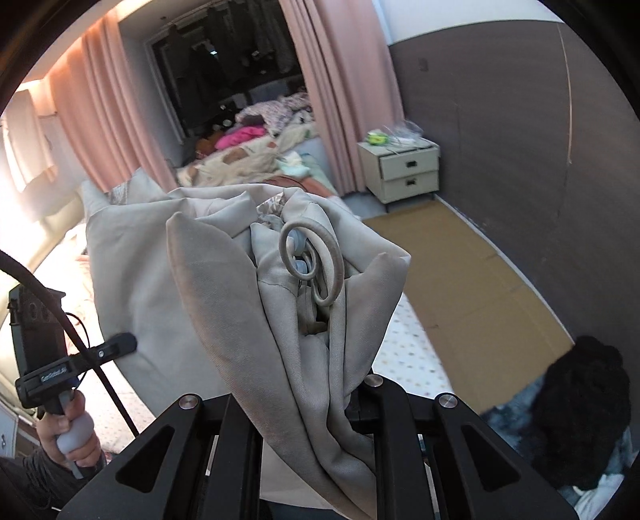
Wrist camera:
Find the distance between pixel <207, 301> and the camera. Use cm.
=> 6.9 centimetres or so.
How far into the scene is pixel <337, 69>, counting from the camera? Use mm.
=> That's 1239 millimetres.
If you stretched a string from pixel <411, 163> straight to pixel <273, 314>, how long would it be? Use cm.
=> Somewhere around 155.9 centimetres.
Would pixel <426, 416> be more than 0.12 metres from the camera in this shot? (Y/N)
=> N
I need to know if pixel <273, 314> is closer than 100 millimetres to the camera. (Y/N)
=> Y
